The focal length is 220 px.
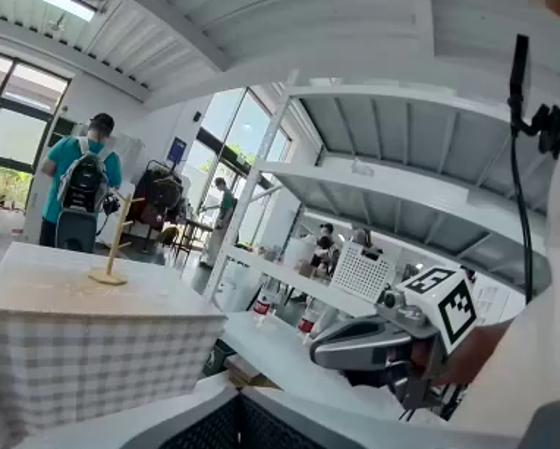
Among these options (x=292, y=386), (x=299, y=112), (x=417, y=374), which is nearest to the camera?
(x=417, y=374)

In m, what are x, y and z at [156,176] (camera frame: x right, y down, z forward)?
(-1.995, -0.869, 3.384)

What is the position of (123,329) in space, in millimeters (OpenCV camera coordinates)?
(-455, 290, 497)

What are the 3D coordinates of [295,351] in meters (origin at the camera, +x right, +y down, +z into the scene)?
(0.096, 0.639, 1.013)

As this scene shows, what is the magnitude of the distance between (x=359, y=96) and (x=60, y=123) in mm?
3431

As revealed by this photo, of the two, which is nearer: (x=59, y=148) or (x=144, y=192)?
(x=59, y=148)

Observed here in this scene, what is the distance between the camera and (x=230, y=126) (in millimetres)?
5217

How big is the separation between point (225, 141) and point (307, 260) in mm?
4777

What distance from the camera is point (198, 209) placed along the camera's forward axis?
4934 mm

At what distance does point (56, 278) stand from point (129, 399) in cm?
52.2

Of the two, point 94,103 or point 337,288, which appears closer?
point 337,288

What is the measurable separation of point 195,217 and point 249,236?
66.15 inches

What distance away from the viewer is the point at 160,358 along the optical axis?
61.4 cm

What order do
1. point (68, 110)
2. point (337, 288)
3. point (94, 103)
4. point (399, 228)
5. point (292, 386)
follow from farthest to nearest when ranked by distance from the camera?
1. point (94, 103)
2. point (68, 110)
3. point (399, 228)
4. point (337, 288)
5. point (292, 386)

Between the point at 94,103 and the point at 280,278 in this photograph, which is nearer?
the point at 280,278

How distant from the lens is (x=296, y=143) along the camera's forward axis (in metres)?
6.742

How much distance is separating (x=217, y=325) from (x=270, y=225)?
5228 millimetres

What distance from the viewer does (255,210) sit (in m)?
6.053

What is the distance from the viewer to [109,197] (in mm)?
1486

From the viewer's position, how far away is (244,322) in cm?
112.4

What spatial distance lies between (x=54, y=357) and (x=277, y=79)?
2.573 metres

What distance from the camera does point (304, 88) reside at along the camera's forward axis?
1067mm

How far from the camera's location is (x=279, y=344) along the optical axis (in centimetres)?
102.6
